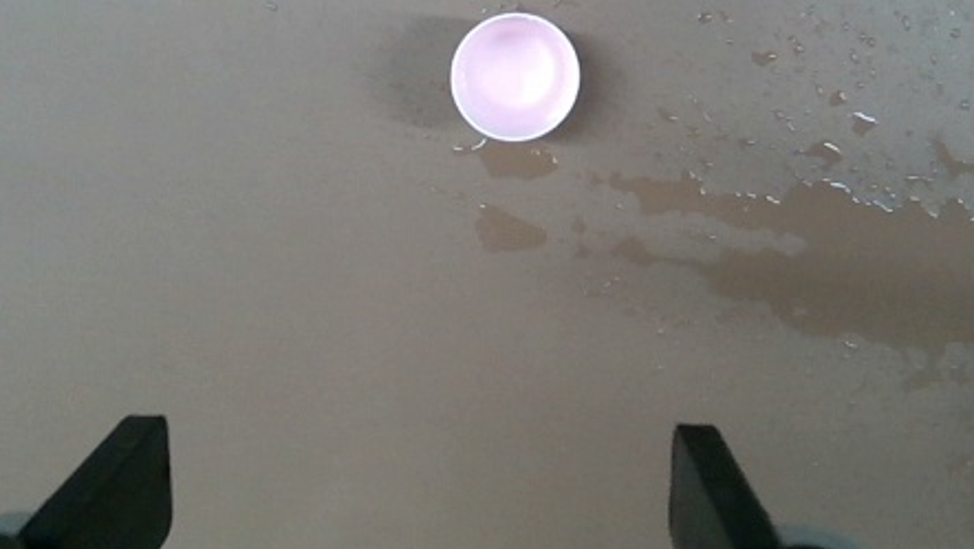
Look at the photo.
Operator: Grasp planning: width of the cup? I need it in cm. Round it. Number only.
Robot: 8
